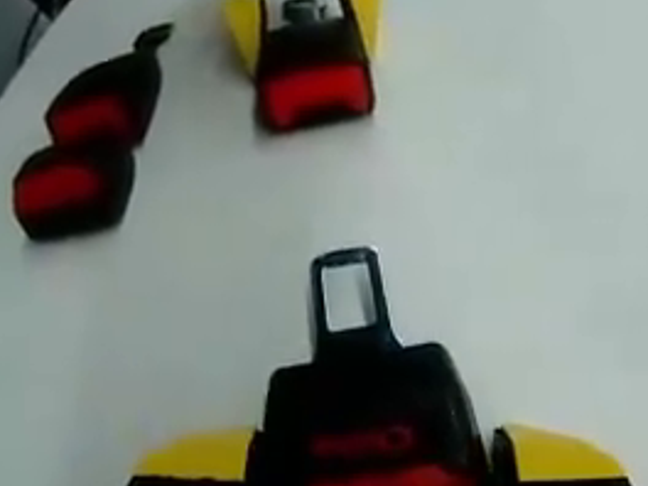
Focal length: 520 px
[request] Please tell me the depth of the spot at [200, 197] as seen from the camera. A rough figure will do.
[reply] 223 millimetres
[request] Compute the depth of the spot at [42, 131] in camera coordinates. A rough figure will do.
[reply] 303 millimetres
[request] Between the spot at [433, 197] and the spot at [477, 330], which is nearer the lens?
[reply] the spot at [477, 330]
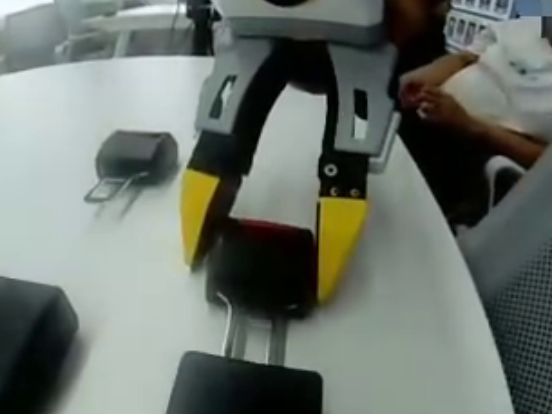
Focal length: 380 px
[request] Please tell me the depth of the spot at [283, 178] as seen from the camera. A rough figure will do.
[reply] 290 millimetres
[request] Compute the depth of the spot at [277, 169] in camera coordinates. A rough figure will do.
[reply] 301 millimetres
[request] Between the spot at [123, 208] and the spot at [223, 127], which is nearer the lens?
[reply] the spot at [223, 127]
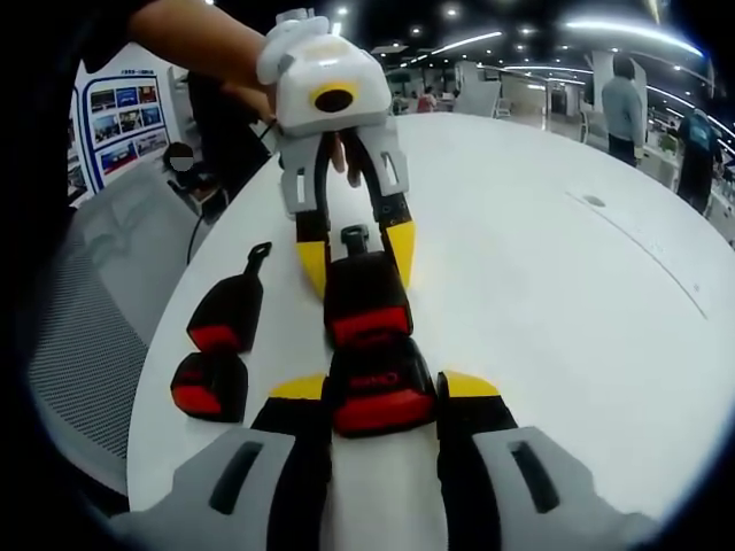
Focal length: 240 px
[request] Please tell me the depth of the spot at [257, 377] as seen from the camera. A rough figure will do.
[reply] 139 millimetres
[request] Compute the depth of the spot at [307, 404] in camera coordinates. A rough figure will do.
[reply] 78 millimetres
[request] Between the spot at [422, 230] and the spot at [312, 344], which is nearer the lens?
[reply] the spot at [312, 344]
